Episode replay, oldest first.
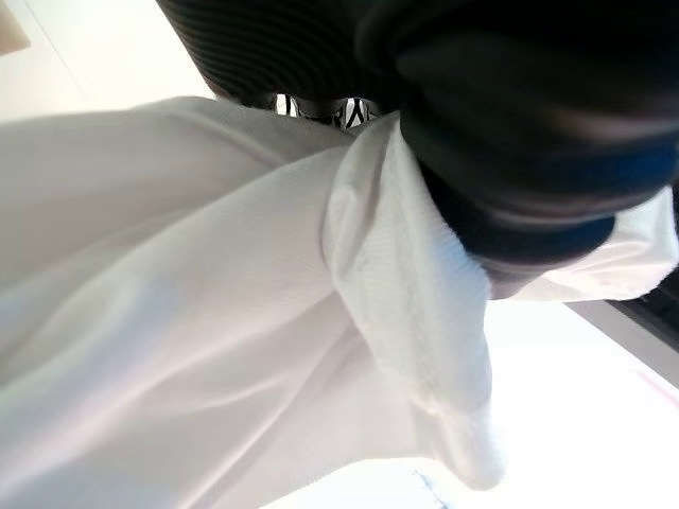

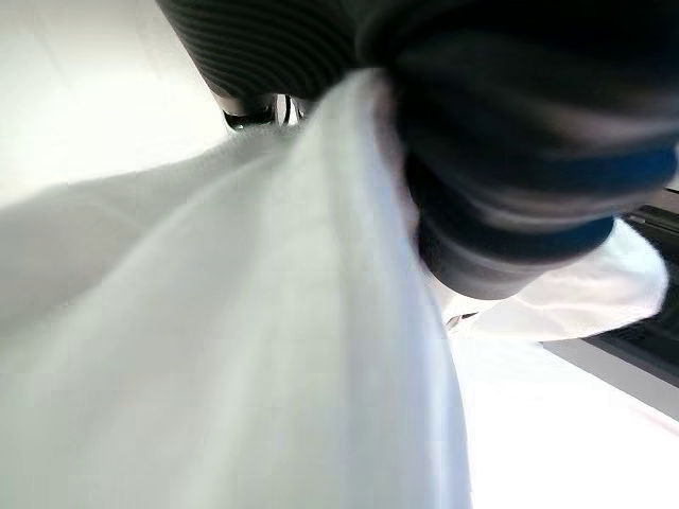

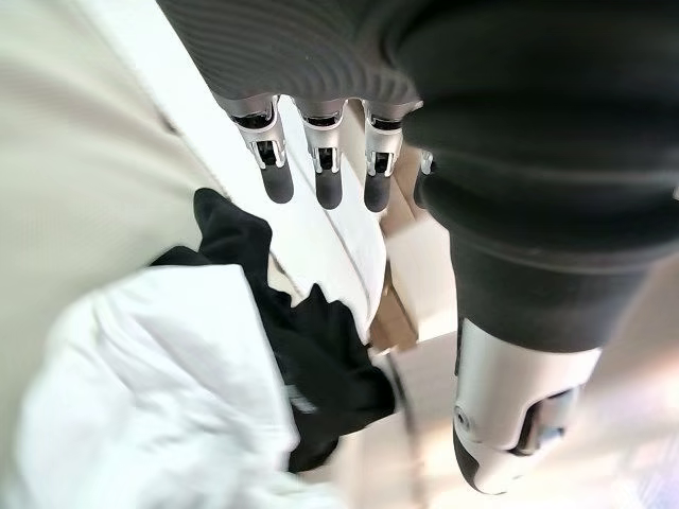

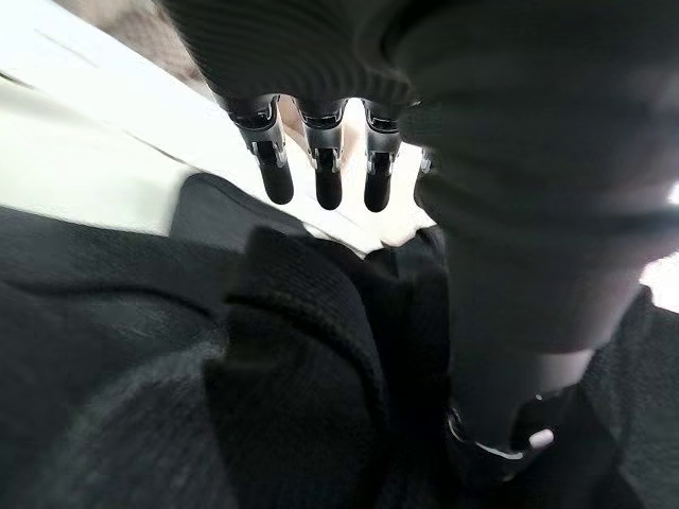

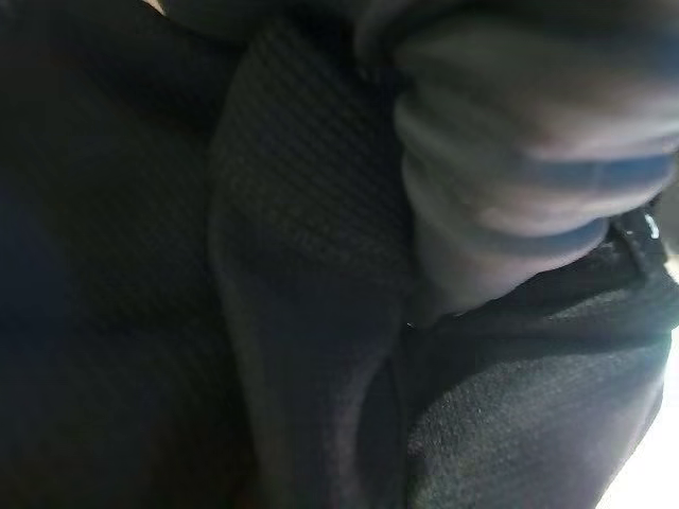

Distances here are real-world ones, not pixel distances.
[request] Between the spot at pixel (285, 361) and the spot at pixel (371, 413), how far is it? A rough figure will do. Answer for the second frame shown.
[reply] A string stretched from the spot at pixel (371, 413) to the spot at pixel (285, 361) would measure 3 centimeters.
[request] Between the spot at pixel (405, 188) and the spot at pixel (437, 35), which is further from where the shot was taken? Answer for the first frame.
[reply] Comparing the spot at pixel (405, 188) and the spot at pixel (437, 35), the more distant object is the spot at pixel (405, 188).
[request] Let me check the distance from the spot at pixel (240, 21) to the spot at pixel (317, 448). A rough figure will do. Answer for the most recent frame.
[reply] The straight-line distance between the spot at pixel (240, 21) and the spot at pixel (317, 448) is 10 centimeters.
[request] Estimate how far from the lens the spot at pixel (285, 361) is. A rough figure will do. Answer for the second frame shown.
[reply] The camera is separated from the spot at pixel (285, 361) by 9 centimeters.
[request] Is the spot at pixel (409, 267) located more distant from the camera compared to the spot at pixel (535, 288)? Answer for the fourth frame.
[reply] Yes.
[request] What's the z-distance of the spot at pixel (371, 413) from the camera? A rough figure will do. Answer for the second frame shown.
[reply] In camera coordinates, the spot at pixel (371, 413) has a depth of 7 centimeters.
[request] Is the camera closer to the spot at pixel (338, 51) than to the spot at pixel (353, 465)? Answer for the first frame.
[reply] Yes.
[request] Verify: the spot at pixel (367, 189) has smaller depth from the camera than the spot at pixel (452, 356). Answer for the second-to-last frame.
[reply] No.
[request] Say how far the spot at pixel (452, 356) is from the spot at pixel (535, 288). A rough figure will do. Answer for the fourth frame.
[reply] The straight-line distance between the spot at pixel (452, 356) and the spot at pixel (535, 288) is 3 centimeters.
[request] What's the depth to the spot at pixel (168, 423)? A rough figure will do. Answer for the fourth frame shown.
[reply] From where the picture was taken, the spot at pixel (168, 423) is about 6 centimeters away.
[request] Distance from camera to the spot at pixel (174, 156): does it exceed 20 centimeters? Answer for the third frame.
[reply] Yes.
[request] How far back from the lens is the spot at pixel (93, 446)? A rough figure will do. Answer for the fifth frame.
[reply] The spot at pixel (93, 446) is at a depth of 8 centimeters.
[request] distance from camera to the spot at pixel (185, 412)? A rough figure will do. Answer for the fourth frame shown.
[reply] The spot at pixel (185, 412) is at a depth of 6 centimeters.
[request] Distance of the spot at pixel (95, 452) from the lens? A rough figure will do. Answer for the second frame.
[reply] Measured from the camera, the spot at pixel (95, 452) is 10 centimeters away.
